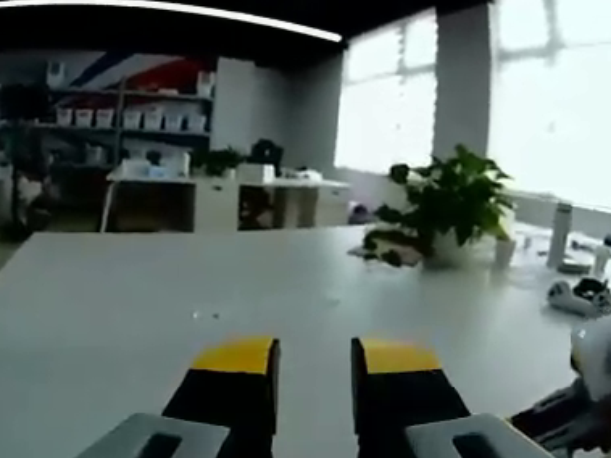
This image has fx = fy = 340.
Prompt: Am I right that pixel [376, 129] is closer to the camera than pixel [202, 133], or not?
Response: Yes.

Prompt: How far is pixel [258, 260] from where the picture was taken? Reply in plain English.
Response: Relative to the camera, pixel [258, 260] sits at a depth of 0.90 m.

Prompt: closer to camera: pixel [473, 86] or pixel [105, 134]? Reply in plain English.
Response: Comparing pixel [473, 86] and pixel [105, 134], the smaller distance from the camera belongs to pixel [473, 86].

Prompt: At what distance from the camera does pixel [211, 197] appear? Reply in plain English.
Response: The distance from the camera to pixel [211, 197] is 2.88 m.

Prompt: How far is pixel [477, 68] from where the picture was taken? Reply in plain English.
Response: The z-distance from the camera to pixel [477, 68] is 2.56 m.

Prompt: How distant is pixel [105, 134] from pixel [202, 133]? Reply in plain English.
Response: The direct distance between pixel [202, 133] and pixel [105, 134] works out to 1.39 m.

